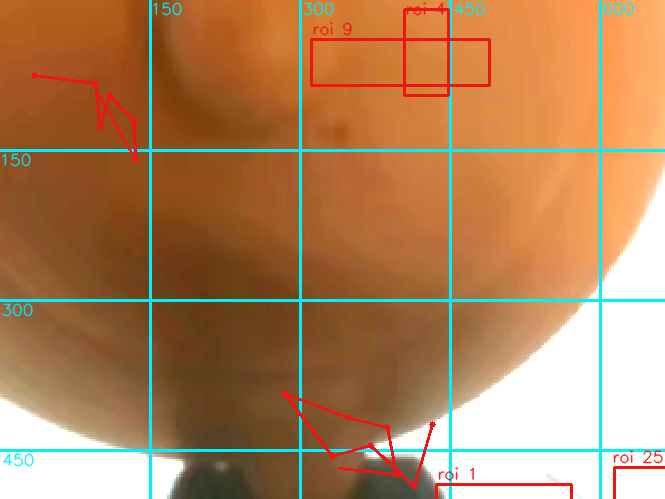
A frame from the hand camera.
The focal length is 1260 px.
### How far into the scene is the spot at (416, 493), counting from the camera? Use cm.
~10.7 centimeters

